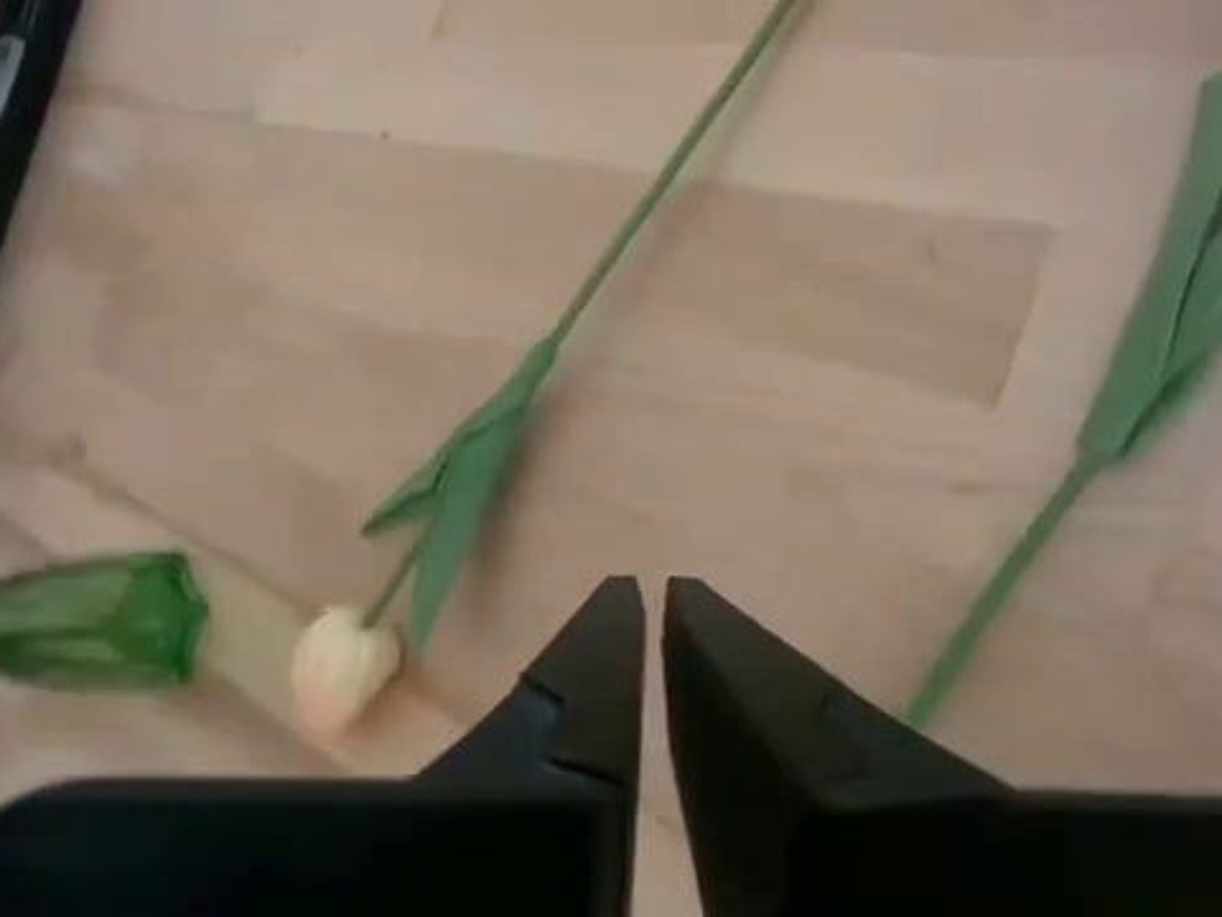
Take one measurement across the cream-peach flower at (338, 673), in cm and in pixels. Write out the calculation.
True size ≈ 3.4 cm
Opposite edges: (298, 640), (373, 702)
Size in the image = sqrt((373 - 298)^2 + (702 - 640)^2) = 97 px
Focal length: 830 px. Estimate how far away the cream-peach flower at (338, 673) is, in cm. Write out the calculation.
Distance from the camera = focal length * true size / size in the image = 830 * 3.4 / 97 = 29.1 cm
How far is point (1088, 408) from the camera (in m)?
0.204
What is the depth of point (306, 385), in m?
0.345
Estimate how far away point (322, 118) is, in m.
0.368
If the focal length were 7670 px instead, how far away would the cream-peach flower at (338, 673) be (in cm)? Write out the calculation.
Distance from the camera = focal length * true size / size in the image = 7670 * 3.4 / 97 = 268.8 cm
